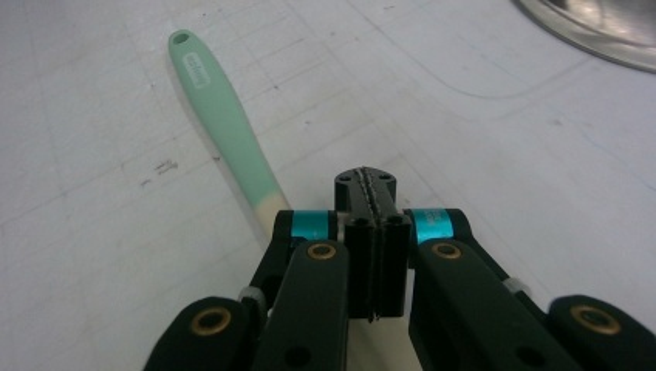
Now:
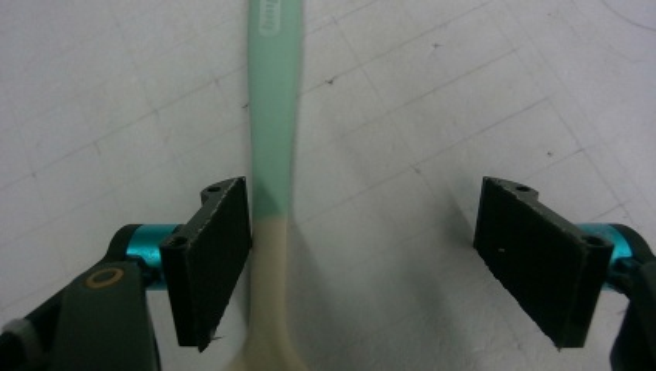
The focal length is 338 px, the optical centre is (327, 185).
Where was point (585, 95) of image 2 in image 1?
[433, 149]
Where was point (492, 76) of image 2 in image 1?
[354, 141]
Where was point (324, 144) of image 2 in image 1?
[206, 210]
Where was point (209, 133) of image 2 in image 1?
[106, 209]
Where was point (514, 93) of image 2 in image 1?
[373, 153]
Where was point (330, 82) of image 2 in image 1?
[217, 159]
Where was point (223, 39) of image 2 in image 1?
[133, 133]
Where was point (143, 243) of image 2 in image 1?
on the gripper
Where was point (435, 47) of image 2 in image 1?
[306, 123]
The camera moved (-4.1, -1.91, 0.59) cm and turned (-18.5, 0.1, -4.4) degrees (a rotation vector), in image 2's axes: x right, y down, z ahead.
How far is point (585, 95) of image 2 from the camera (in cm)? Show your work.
Match in image 1: (433, 149)
Lens distortion: small
With the camera's turn undone = (433, 149) rotated by (18.5, -0.1, 4.4) degrees = (449, 40)
Parallax in x = 449 - 585 = -136 px
Pixels from centre = 449 - 327 = 122 px
Depth = (focal length · move right - pixels from centre · move ahead) / parallax = (338 · (-4.1) - 122 · 0.59) / (-136) = (-1385.8 - 71.98) / (-136) = -1457.78 / (-136) = 10.7 cm
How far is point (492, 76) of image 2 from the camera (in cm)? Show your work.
Match in image 1: (354, 141)
Lens distortion: small
With the camera's turn undone = (354, 141) rotated by (18.5, -0.1, 4.4) degrees = (364, 23)
Parallax in x = 364 - 492 = -128 px
Pixels from centre = 364 - 327 = 37 px
Depth = (focal length · move right - pixels from centre · move ahead) / parallax = (338 · (-4.1) - 37 · 0.59) / (-128) = (-1385.8 - 21.83) / (-128) = -1407.63 / (-128) = 11.0 cm
